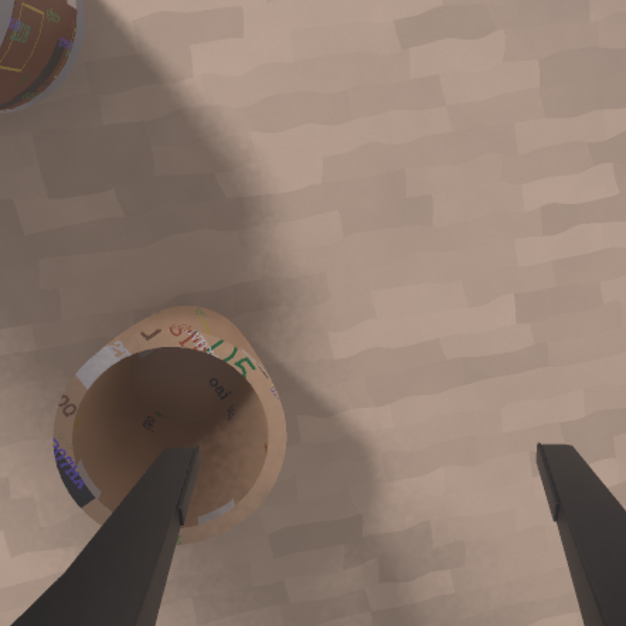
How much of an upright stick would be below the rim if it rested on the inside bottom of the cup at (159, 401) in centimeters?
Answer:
6.3 cm
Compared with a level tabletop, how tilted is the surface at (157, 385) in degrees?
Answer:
0°
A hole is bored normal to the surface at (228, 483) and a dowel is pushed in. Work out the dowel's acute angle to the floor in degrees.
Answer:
6°
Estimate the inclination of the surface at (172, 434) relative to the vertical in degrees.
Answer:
8°
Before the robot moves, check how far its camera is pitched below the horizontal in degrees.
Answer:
76°
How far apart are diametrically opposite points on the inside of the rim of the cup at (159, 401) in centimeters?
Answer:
5.1 cm
